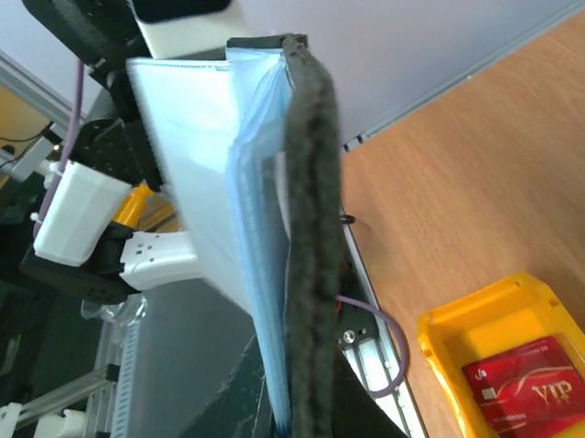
(1) Which one is farther, camera-wise: pixel (413, 114) or pixel (314, 384)?
Solution: pixel (413, 114)
(2) Length of the straight line joining pixel (174, 314) and pixel (314, 384)?
Solution: Around 0.669 m.
(3) distance from camera to pixel (60, 337)?
Solution: Pixel (60, 337) sits about 2.527 m away.
